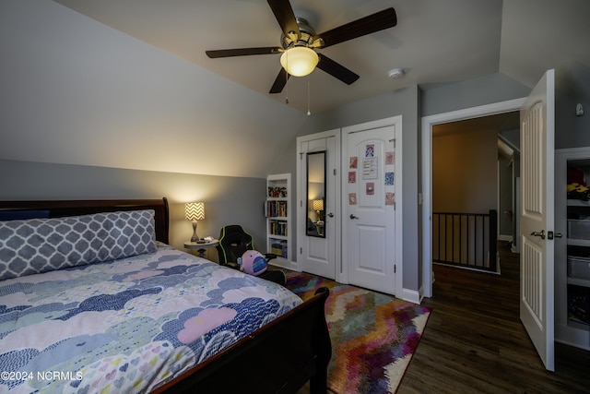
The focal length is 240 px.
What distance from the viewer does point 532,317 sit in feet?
6.31

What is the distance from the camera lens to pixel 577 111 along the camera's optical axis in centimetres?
198

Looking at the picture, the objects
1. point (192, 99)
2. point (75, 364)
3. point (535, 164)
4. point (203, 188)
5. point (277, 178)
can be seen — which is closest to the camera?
point (75, 364)

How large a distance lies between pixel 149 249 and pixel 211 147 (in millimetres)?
1511

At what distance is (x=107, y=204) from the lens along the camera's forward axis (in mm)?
2527

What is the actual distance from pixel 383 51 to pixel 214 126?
2039 mm

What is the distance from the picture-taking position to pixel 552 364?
1.62 m

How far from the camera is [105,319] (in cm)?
103

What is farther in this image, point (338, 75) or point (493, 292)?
point (493, 292)

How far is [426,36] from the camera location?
188cm

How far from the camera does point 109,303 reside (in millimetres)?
1203

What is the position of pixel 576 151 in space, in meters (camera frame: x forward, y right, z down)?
(1.87, 2.21, -0.35)

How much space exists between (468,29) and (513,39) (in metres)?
0.37

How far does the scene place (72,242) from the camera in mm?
1907

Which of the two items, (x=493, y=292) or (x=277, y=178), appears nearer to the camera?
(x=493, y=292)

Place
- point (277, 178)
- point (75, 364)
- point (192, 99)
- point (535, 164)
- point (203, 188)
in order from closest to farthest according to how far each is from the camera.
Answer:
point (75, 364) < point (535, 164) < point (192, 99) < point (203, 188) < point (277, 178)

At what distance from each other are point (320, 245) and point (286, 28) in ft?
9.09

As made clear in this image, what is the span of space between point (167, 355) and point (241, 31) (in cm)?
207

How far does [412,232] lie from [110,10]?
3257 millimetres

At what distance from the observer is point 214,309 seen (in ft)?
3.65

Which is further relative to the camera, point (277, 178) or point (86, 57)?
point (277, 178)

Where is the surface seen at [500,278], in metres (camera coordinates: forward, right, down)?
(3.43, 2.94, 1.16)

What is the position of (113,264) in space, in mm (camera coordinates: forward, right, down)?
(1955, -1482, 550)
